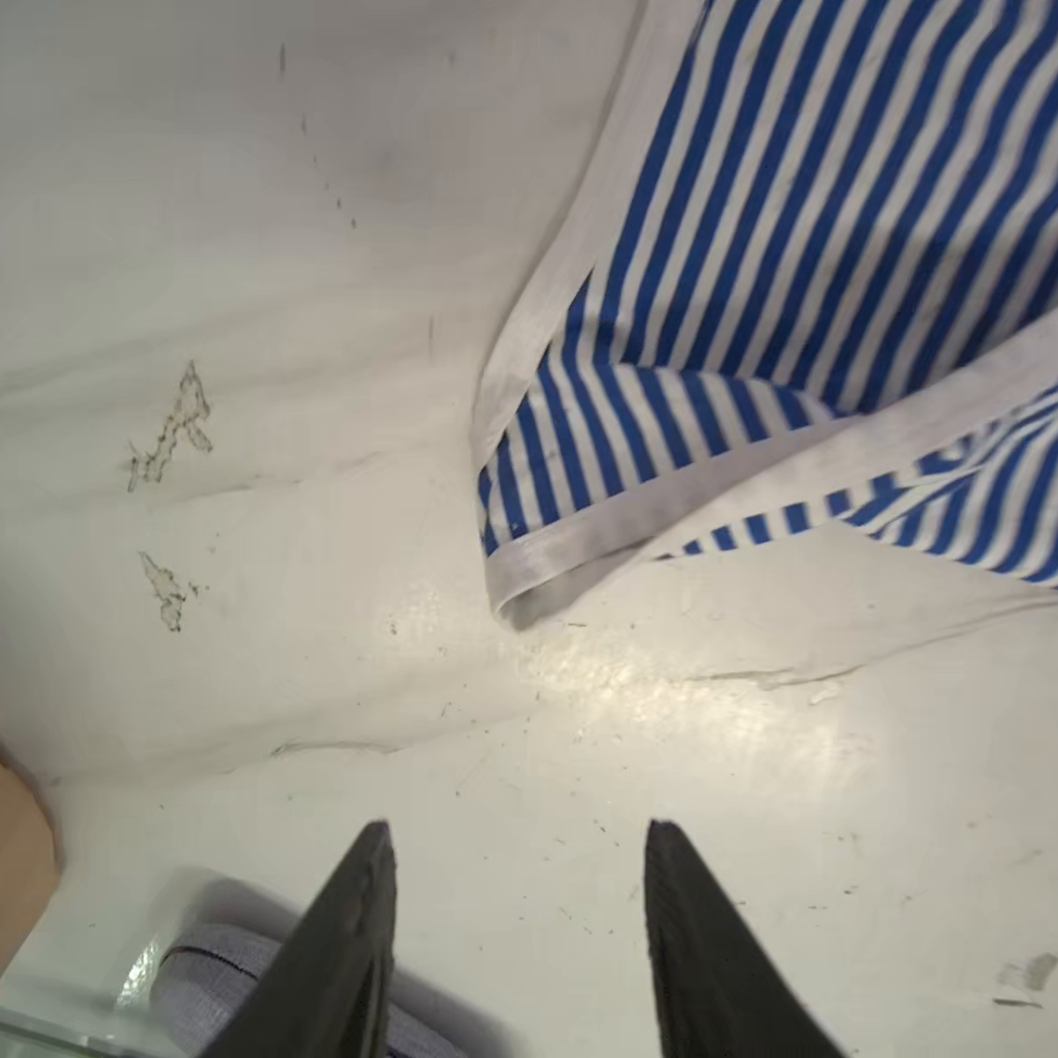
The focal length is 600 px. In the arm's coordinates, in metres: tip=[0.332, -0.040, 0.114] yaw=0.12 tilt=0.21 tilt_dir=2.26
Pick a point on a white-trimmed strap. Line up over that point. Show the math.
White-trimmed strap: at (609, 540)
Spot straight below the gripper: (556, 599)
Error right in the picture: about 0.015 m
Error up in the picture: about 0.019 m
Picture right, in the arm's axes = (cos(yaw), sin(yaw)) = (cos(0.12), sin(0.12)) = (0.993, 0.120)
Picture up, in the arm's axes = (-sin(yaw), cos(yaw)) = (-0.120, 0.993)
Move = error right * picture right + error up * picture up = 0.015 * (0.993, 0.120) + 0.019 * (-0.120, 0.993) = (0.013, 0.021) m
New position = tip + move = (0.332, -0.040) + (0.013, 0.021) = (0.345, -0.019) m
Length of the move = sqrt(0.013^2 + 0.021^2) = 0.025 m
Lined up before the move (within 0.02 m)? 0.025 >= 0.02, so no
